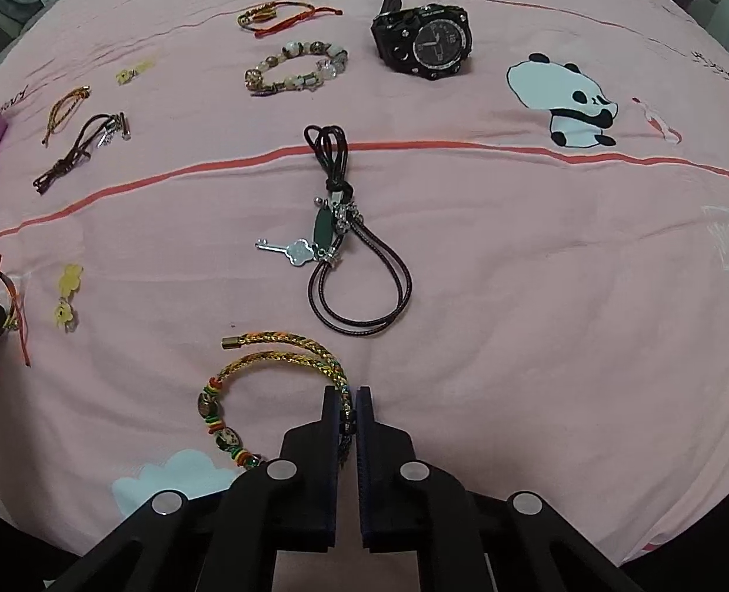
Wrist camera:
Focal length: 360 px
<question>Distance of the key at 300,253 from the lens? Give it in millimetres. Leave out the unit.</question>
<answer>149</answer>
<question>Judging from the image, how far is the black watch at 425,42 from the key at 300,253? Give it in millimetres. Leave out the unit.</question>
<answer>167</answer>
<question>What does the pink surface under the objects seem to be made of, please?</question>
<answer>Fabric</answer>
<question>From where the camera sits, does point 51,336 lie nearer than the black watch at 425,42? True or false?</question>
<answer>True.</answer>
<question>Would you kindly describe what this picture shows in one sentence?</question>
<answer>A two-jawed black gripper reaches over a pink printed cloth on which several bracelets, small trinkets and a black watch are spread out.</answer>
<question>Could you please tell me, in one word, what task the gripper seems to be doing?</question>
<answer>Grasping</answer>
<question>closer to camera: point 242,36 or point 436,105?</question>
<answer>point 436,105</answer>
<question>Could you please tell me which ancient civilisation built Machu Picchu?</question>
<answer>Machu Picchu was built by the Inca civilisation in the fifteenth century.</answer>
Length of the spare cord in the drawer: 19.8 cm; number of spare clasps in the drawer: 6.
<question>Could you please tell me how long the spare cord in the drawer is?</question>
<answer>The spare cord in the drawer is 19.8 cm long.</answer>
